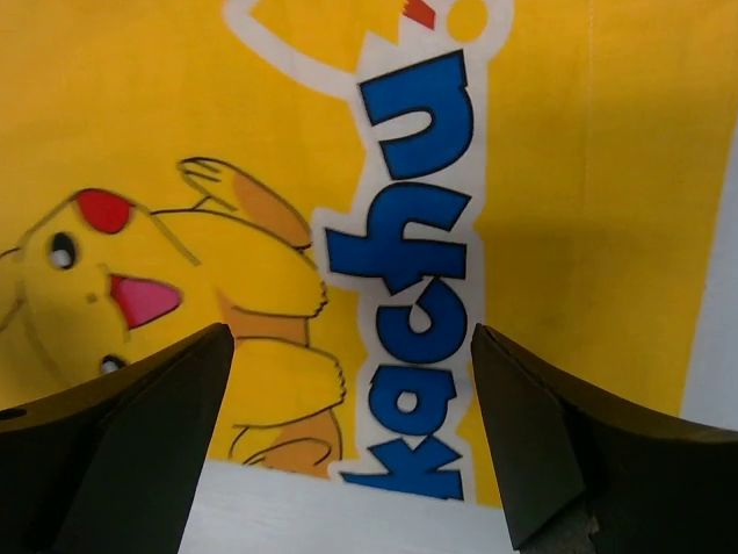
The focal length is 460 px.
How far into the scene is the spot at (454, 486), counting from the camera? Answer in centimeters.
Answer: roughly 25.2 centimeters
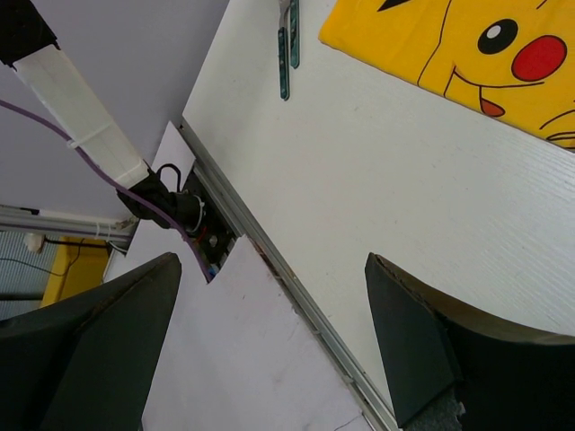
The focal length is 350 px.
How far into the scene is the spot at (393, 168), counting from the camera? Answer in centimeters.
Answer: roughly 35.6 centimeters
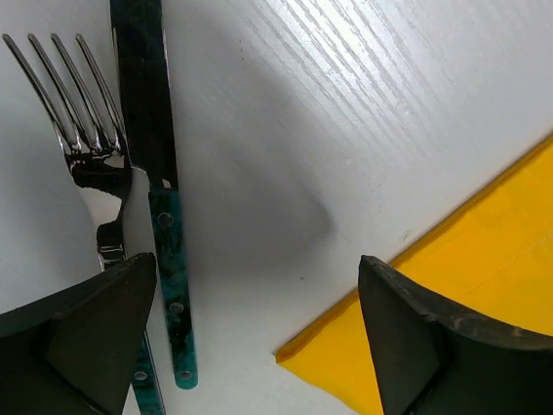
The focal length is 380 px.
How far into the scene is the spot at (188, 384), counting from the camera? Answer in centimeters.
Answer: roughly 19.9 centimeters
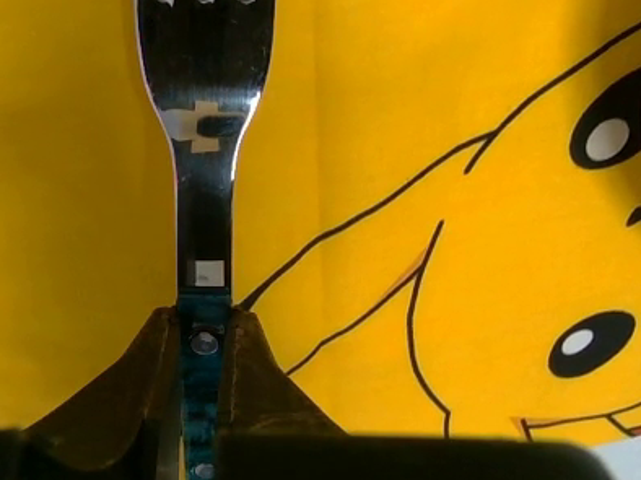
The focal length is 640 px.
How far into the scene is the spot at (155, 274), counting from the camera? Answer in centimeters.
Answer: roughly 15.2 centimeters
